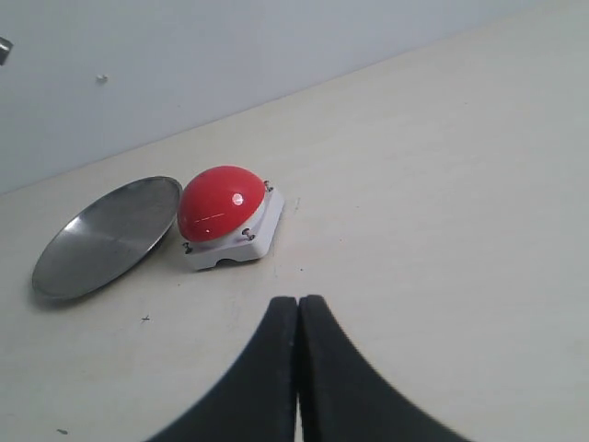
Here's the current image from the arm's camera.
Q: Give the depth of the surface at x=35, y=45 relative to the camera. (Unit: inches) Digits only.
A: 27.9
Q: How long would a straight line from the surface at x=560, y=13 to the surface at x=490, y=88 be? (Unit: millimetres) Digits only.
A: 160
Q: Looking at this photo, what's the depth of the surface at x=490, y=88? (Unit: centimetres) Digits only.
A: 48.1
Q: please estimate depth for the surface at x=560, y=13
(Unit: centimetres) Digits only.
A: 53.9
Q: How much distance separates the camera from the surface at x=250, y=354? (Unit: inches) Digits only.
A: 3.4
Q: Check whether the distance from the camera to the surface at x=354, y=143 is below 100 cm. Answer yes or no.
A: yes
